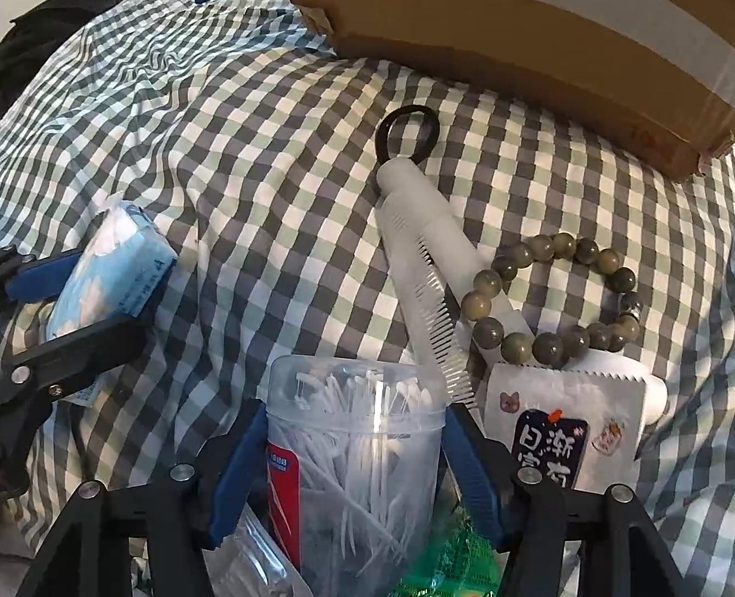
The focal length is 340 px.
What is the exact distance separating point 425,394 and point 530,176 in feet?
0.36

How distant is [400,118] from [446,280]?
0.311 ft

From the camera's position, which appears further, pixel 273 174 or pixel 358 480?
pixel 273 174

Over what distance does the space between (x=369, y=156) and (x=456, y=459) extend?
137 mm

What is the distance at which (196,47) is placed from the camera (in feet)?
0.63

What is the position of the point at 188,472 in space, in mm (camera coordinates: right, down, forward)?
(-47, 46, 71)

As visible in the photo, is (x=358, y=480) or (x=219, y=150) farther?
(x=219, y=150)

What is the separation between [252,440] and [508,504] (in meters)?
0.08

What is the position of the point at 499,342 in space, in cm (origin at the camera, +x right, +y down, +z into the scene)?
(4.7, 1.5, 11.2)

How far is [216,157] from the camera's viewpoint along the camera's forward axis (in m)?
0.15

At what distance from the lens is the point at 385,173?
0.14 metres

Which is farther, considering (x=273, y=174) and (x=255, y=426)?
(x=273, y=174)

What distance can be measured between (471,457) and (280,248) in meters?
0.10

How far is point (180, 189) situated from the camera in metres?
0.14

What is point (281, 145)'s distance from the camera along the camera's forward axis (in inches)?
5.75

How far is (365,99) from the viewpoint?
0.16m

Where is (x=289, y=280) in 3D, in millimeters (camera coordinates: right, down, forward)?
(-31, -7, 132)

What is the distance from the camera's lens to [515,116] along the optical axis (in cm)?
14.8

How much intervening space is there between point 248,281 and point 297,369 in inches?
1.83

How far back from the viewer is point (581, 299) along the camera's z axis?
0.400ft

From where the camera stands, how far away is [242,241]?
0.440ft
